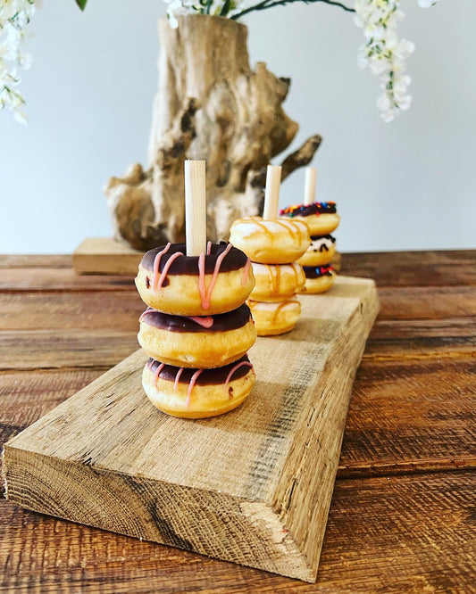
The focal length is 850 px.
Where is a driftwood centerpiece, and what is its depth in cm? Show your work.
Pixel: (205, 132)
Opposite edges: (162, 243), (246, 28)
Apparent size = sqrt((246 - 162)^2 + (243 - 28)^2) = 231 px
True size ≈ 25.7 cm
Distance from the camera = focal length * true size / apparent size = 850 * 25.7 / 231 = 94.6 cm
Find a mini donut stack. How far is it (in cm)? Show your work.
Pixel: (196, 327)
Opposite edges: (191, 161), (198, 416)
Apparent size = sqrt((198 - 191)^2 + (416 - 161)^2) = 255 px
True size ≈ 15.1 cm
Distance from the camera = focal length * true size / apparent size = 850 * 15.1 / 255 = 50.3 cm
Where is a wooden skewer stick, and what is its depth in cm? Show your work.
Pixel: (195, 208)
Opposite edges: (195, 160), (196, 255)
Apparent size = sqrt((196 - 195)^2 + (255 - 160)^2) = 95 px
True size ≈ 5.6 cm
Distance from the camera = focal length * true size / apparent size = 850 * 5.6 / 95 = 50.1 cm
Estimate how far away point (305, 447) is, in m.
0.48
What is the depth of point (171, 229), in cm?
95.7
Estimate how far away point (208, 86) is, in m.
0.94
